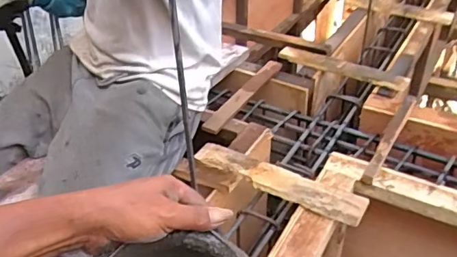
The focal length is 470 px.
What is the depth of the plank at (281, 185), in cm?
93.1
